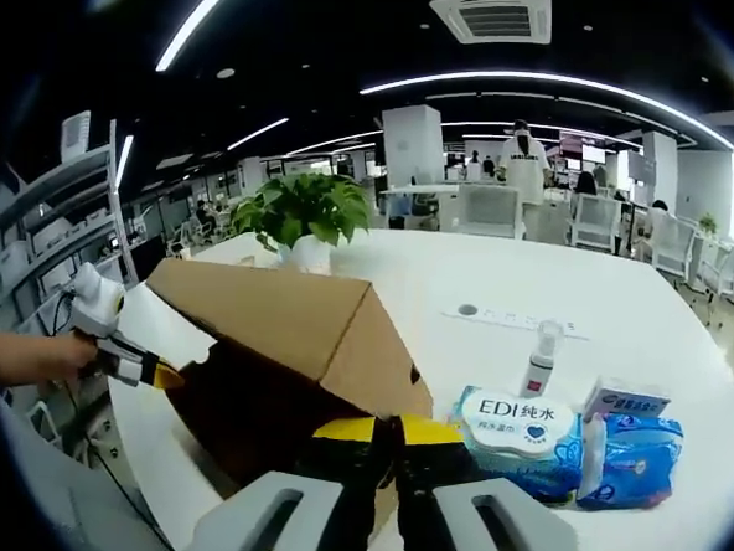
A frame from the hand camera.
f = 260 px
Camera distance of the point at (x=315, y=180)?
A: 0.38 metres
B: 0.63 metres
B: 0.63 metres
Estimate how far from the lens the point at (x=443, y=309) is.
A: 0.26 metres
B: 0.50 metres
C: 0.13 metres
B: 0.50 metres
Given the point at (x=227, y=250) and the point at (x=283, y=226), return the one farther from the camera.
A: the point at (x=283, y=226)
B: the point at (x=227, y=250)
B: the point at (x=227, y=250)
